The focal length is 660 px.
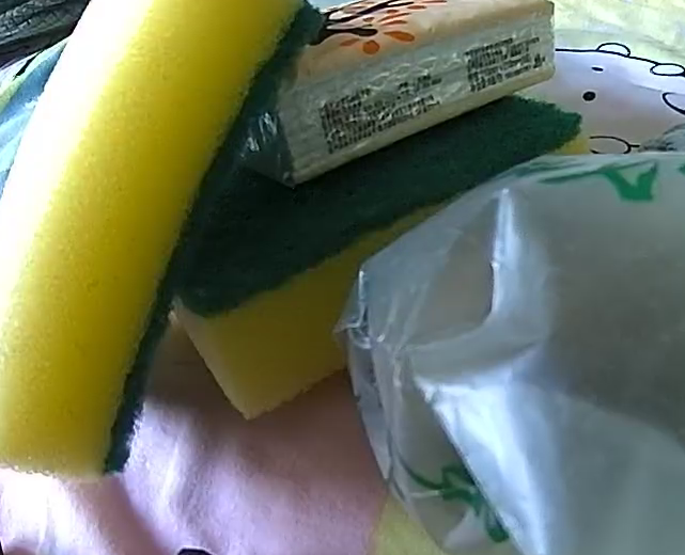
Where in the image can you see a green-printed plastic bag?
(653, 381)

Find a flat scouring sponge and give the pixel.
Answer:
(343, 210)

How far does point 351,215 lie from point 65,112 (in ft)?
0.171

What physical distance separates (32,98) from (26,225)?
21.0 centimetres

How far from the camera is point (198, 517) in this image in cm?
12.4

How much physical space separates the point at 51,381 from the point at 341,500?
61mm

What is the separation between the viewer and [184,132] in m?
0.088

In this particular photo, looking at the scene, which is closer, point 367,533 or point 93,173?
point 93,173

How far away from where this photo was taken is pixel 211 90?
88 millimetres

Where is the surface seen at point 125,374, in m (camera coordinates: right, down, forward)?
(-0.033, 0.013, 0.093)

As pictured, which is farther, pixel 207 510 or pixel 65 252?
pixel 207 510

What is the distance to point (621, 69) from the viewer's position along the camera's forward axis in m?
0.219

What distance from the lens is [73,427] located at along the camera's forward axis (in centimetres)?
9.1

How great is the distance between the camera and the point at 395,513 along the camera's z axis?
118mm

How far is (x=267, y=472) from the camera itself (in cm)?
12.9

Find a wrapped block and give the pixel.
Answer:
(418,72)

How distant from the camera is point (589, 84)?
0.213 m

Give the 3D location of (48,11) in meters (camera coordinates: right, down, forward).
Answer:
(-0.166, -0.145, 0.310)

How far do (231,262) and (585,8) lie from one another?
237mm

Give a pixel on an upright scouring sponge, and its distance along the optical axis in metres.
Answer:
(119, 200), 0.087 metres
